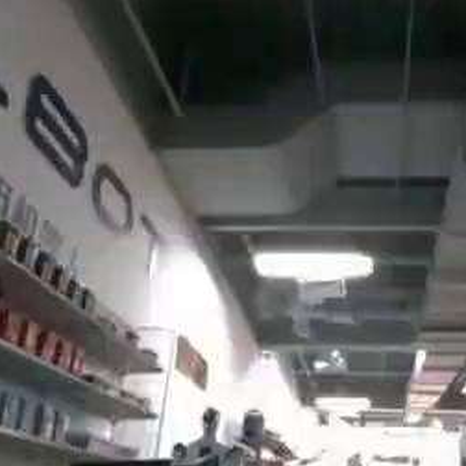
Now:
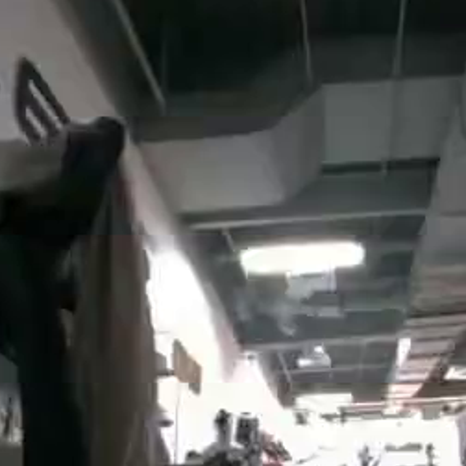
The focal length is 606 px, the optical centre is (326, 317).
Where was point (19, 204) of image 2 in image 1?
moved
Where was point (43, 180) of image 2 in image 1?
moved
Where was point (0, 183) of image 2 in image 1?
moved
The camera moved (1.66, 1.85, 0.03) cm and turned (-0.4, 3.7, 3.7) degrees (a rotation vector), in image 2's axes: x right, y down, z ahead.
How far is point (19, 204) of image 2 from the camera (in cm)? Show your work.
Match in image 1: it moved, so can't triangulate
Depth ≈ 25.0 cm
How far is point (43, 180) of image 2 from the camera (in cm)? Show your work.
Match in image 1: it moved, so can't triangulate
Depth ≈ 25.4 cm
